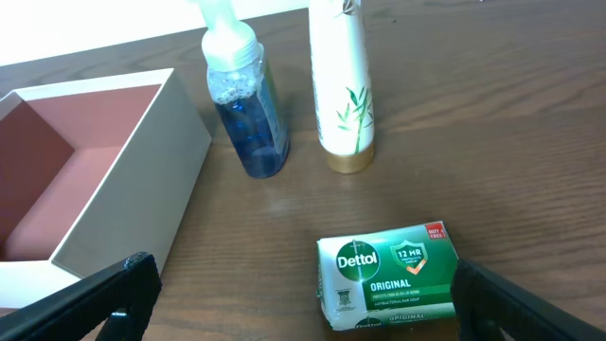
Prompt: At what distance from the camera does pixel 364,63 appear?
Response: 21.2 cm

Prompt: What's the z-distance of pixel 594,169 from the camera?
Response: 24.1 cm

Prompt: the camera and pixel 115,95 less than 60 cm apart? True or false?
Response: true

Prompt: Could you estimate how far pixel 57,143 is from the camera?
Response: 36.2 cm

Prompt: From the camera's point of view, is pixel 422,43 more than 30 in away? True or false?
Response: false

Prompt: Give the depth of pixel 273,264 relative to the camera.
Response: 23.8 cm

